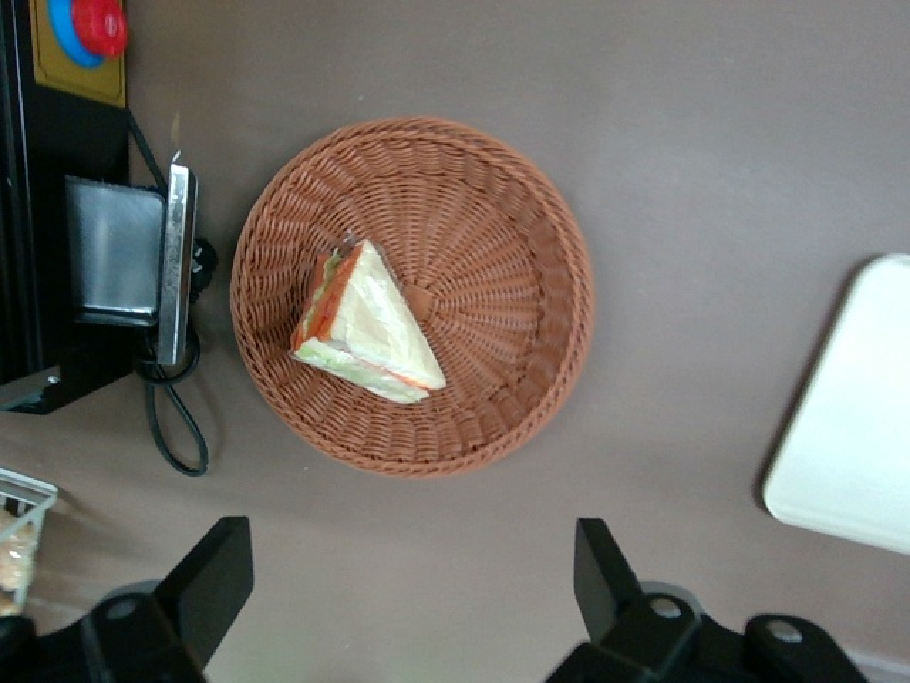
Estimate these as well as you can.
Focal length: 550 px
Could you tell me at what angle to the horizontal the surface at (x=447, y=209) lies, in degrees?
approx. 7°

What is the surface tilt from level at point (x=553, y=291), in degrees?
approx. 62°

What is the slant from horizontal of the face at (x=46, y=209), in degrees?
approx. 88°

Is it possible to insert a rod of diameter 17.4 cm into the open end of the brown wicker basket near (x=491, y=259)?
yes

